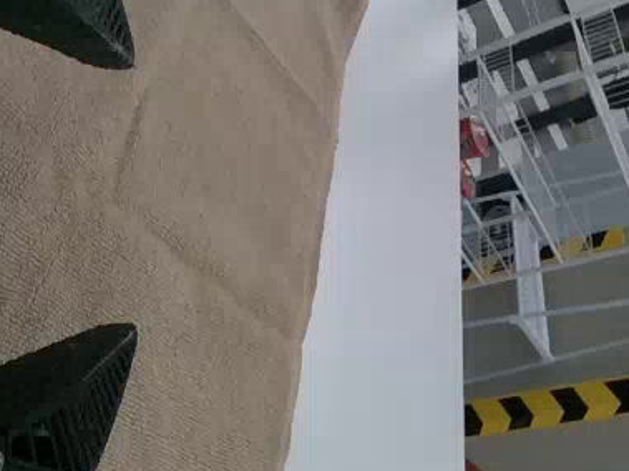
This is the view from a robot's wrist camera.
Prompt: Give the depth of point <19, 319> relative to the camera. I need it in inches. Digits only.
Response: 10.1

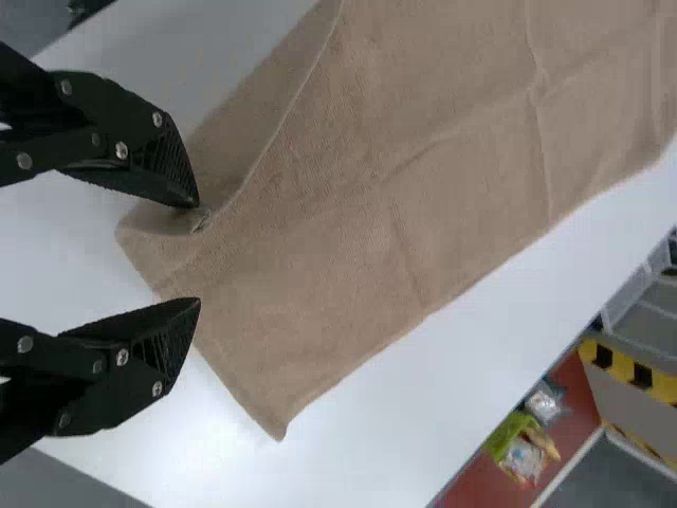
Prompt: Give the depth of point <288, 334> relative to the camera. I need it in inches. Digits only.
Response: 14.0

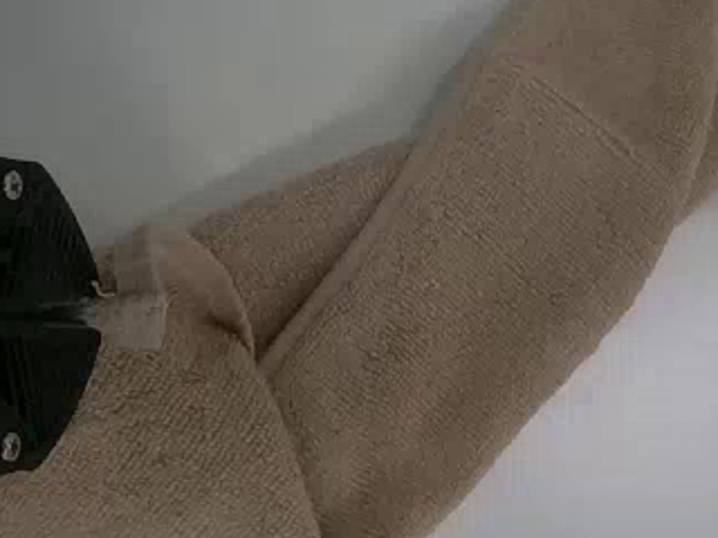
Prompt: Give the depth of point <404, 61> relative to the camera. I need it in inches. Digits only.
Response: 11.8

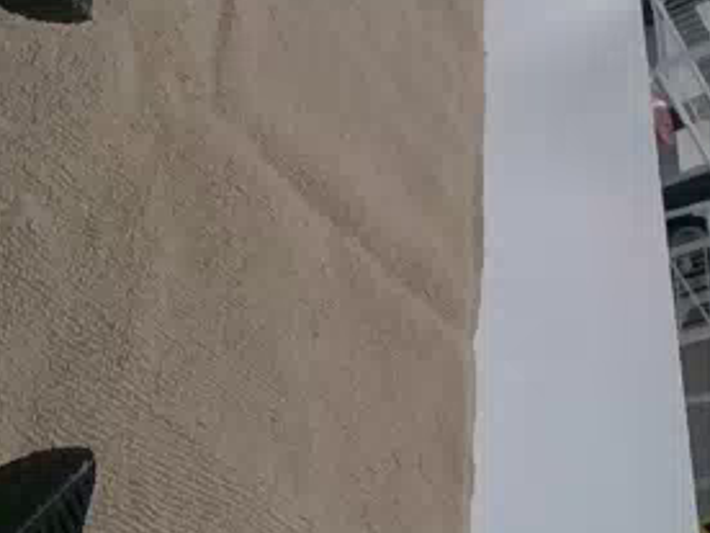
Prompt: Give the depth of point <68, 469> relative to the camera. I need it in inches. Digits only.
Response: 6.6

